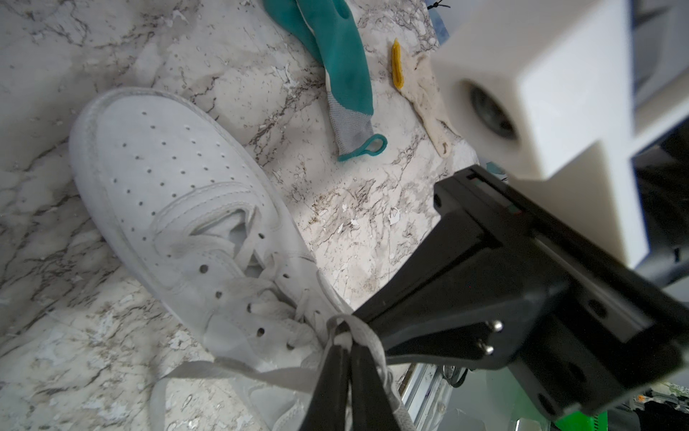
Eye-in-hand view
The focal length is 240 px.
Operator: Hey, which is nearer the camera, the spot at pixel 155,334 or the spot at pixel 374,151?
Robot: spot at pixel 155,334
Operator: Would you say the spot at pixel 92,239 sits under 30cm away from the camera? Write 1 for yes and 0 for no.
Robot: 1
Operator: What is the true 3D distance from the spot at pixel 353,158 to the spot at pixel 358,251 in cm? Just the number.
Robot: 9.9
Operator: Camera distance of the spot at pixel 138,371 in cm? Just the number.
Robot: 14.8
